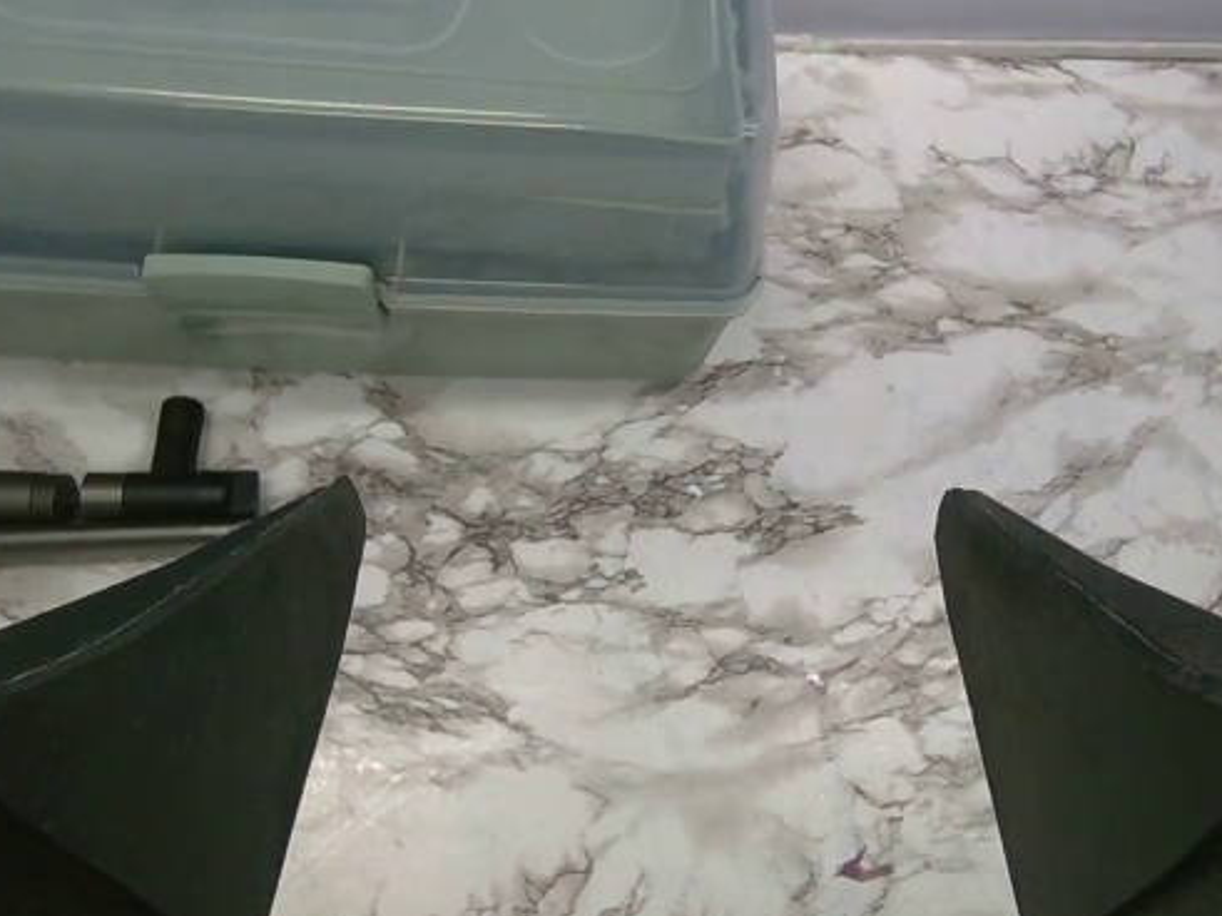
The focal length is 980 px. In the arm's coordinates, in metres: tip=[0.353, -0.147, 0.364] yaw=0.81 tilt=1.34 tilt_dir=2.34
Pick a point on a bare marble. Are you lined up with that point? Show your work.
Bare marble: at (648, 725)
Spot straight below the gripper: (564, 758)
Error right in the image ~ 0.039 m
Error up in the image ~ 0.015 m
Image right, in the arm's axes = (cos(yaw), sin(yaw)) = (cos(0.81), sin(0.81)) = (0.689, 0.724)
Image up, in the arm's axes = (-sin(yaw), cos(yaw)) = (-0.724, 0.689)
Move = error right * image right + error up * image up = 0.039 * (0.689, 0.724) + 0.015 * (-0.724, 0.689) = (0.016, 0.039) m
Goal = tip + move = (0.353, -0.147) + (0.016, 0.039) = (0.369, -0.108) m
Distance to move = sqrt(0.016**2 + 0.039**2) = 0.042 m
Lined up (within 0.02 m)? 0.042 >= 0.02, so no
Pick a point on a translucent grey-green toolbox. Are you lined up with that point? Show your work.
Translucent grey-green toolbox: at (349, 75)
Spot straight below the gripper: (564, 758)
Error right in the image ~ -0.095 m
Error up in the image ~ 0.205 m
Image right, in the arm's axes = (cos(yaw), sin(yaw)) = (cos(0.81), sin(0.81)) = (0.689, 0.724)
Image up, in the arm's axes = (-sin(yaw), cos(yaw)) = (-0.724, 0.689)
Move = error right * image right + error up * image up = -0.095 * (0.689, 0.724) + 0.205 * (-0.724, 0.689) = (-0.214, 0.072) m
Goal = tip + move = (0.353, -0.147) + (-0.214, 0.072) = (0.139, -0.075) m
Distance to move = sqrt((-0.214)**2 + 0.072**2) = 0.226 m
Lined up (within 0.02 m)? 0.226 >= 0.02, so no
